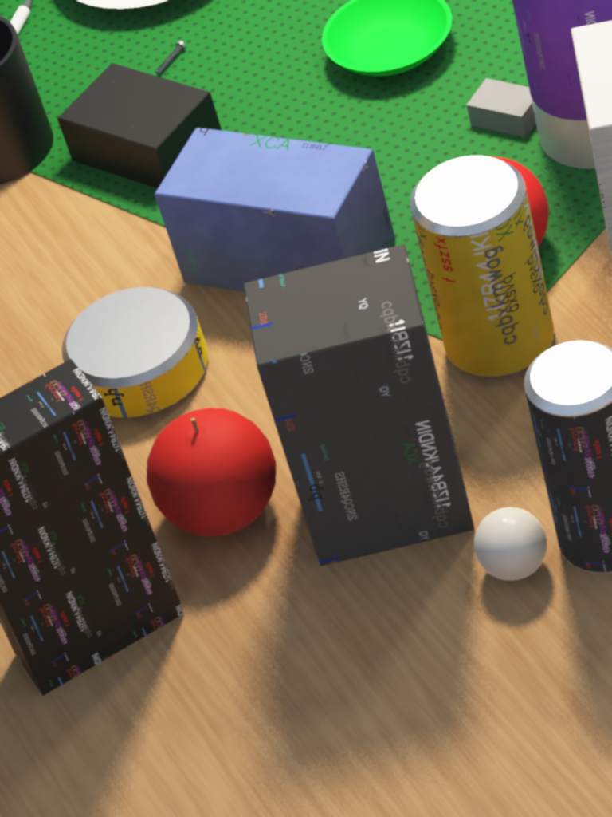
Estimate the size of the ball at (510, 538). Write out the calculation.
Real size ~ 3.9 cm
Endpoints: (510, 507), (510, 580)
Size in pixels = 580 - 507 = 73 px
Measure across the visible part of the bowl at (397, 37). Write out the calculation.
Real size ~ 8.5 cm
Endpoints: (323, 37), (445, 37)
Size in pixels = 445 - 323 = 122 px
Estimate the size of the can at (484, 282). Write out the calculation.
Real size ~ 13.2 cm
Endpoints: (459, 158), (504, 375)
Size in pixels = sqrt((504 - 459)**2 + (375 - 158)**2) = 222 px
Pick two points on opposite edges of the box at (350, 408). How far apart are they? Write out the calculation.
Real size ~ 9.0 cm
Endpoints: (276, 427), (439, 386)
Size in pixels = sqrt((439 - 276)**2 + (427 - 386)**2) = 168 px
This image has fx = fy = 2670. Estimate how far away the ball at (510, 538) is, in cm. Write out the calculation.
Depth = focal length * real size / size in pixels = 2670 * 3.9 / 73 = 142.6 cm
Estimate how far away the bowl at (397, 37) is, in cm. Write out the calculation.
Depth = focal length * real size / size in pixels = 2670 * 8.5 / 122 = 186.0 cm
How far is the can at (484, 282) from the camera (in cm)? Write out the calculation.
Depth = focal length * real size / size in pixels = 2670 * 13.2 / 222 = 158.8 cm
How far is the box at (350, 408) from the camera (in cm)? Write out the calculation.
Depth = focal length * real size / size in pixels = 2670 * 9.0 / 168 = 143.0 cm
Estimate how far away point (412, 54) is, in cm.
178.5
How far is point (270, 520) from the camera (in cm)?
152.8
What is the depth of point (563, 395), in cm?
136.1
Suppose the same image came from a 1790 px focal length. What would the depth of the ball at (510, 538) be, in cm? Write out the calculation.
Depth = focal length * real size / size in pixels = 1790 * 3.9 / 73 = 95.6 cm
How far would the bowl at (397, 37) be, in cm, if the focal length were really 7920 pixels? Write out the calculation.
Depth = focal length * real size / size in pixels = 7920 * 8.5 / 122 = 551.8 cm
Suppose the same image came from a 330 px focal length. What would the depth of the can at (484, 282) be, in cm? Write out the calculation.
Depth = focal length * real size / size in pixels = 330 * 13.2 / 222 = 19.6 cm
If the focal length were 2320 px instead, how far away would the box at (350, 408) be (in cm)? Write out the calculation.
Depth = focal length * real size / size in pixels = 2320 * 9.0 / 168 = 124.3 cm
